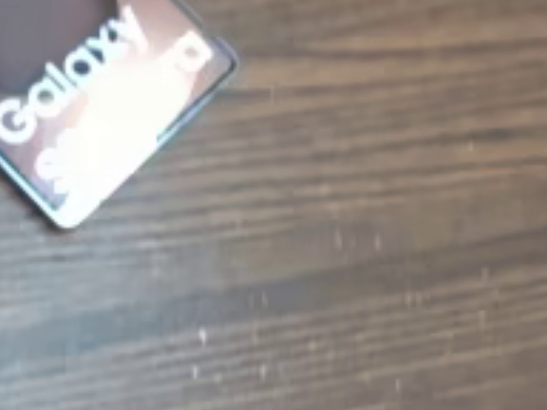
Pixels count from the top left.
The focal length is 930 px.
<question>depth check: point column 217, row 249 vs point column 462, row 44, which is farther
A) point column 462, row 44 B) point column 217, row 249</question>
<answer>A</answer>
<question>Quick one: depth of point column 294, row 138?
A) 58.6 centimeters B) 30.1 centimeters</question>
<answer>B</answer>
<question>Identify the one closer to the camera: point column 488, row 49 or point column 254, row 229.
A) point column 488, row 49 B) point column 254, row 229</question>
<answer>B</answer>
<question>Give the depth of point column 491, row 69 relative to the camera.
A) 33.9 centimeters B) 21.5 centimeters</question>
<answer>A</answer>
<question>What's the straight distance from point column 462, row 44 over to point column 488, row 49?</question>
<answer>0.9 centimeters</answer>
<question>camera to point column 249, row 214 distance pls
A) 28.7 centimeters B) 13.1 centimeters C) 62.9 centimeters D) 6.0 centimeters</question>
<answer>A</answer>
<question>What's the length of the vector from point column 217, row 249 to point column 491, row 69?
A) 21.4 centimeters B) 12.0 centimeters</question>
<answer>B</answer>
